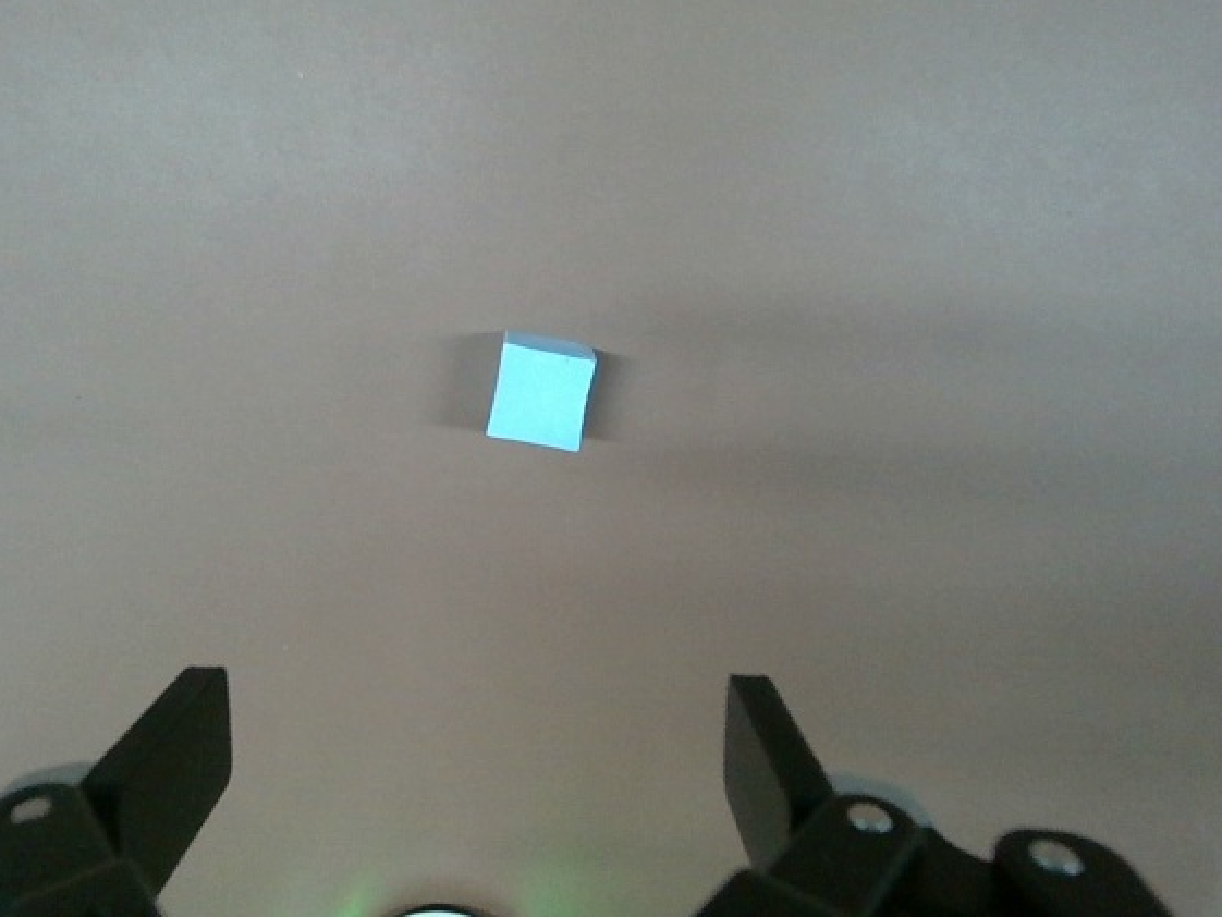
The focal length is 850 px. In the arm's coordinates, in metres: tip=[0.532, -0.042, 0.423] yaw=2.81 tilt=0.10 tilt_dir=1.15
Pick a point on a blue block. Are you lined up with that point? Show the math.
Blue block: pixel (547, 373)
Where the gripper would land: (520, 393)
Offset right in the picture ~ 0.017 m
Offset up in the picture ~ 0.012 m
Picture right, in the arm's axes = (cos(yaw), sin(yaw)) = (cos(2.81), sin(2.81)) = (-0.946, 0.326)
Picture up, in the arm's axes = (-sin(yaw), cos(yaw)) = (-0.326, -0.946)
Move = offset right * picture right + offset up * picture up = 0.017 * (-0.946, 0.326) + 0.012 * (-0.326, -0.946) = (-0.020, -0.006) m
New position = tip + move = (0.532, -0.042) + (-0.020, -0.006) = (0.512, -0.048) m
Length of the move = sqrt((-0.020)**2 + (-0.006)**2) = 0.021 m
Lined up (within 0.02 m)? 0.021 >= 0.02, so no
